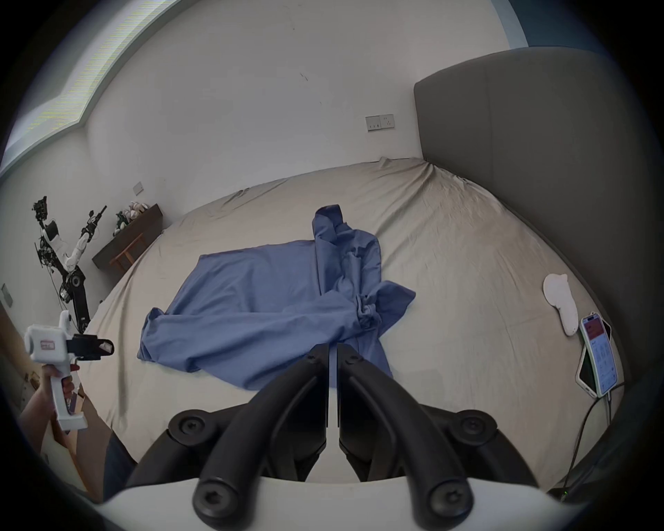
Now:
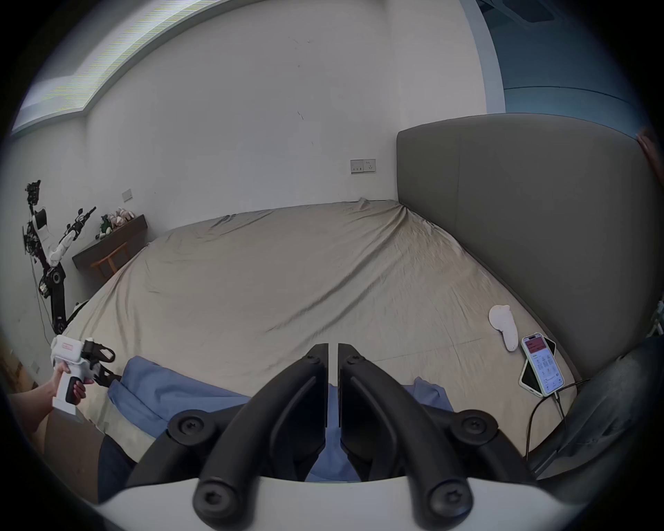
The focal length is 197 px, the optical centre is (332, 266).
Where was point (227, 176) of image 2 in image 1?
[235, 151]
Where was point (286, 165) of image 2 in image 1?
[295, 130]
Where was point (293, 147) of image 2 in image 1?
[301, 110]
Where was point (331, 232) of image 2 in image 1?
[350, 192]
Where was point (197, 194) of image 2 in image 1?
[207, 174]
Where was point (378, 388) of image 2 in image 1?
on the gripper
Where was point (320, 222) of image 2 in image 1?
[337, 184]
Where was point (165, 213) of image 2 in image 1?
[177, 198]
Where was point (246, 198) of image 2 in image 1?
[258, 170]
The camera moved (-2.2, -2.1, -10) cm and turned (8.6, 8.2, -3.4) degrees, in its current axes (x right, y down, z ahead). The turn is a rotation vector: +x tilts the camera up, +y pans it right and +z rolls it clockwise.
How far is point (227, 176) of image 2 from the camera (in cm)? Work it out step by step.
In image 1: (235, 151)
Lens distortion: too large to triangulate
Depth by eye ≈ 121.2 cm
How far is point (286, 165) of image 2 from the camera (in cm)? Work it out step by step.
In image 1: (295, 130)
Lens distortion: too large to triangulate
Depth by eye ≈ 121.2 cm
